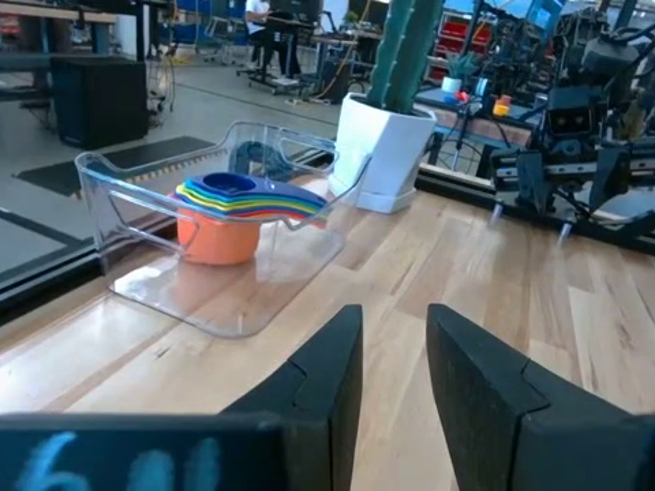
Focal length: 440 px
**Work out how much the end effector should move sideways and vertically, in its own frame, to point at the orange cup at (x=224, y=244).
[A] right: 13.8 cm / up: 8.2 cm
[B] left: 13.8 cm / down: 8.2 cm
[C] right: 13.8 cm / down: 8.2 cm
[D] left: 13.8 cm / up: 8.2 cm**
B

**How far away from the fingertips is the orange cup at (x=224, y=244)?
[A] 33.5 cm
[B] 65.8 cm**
A

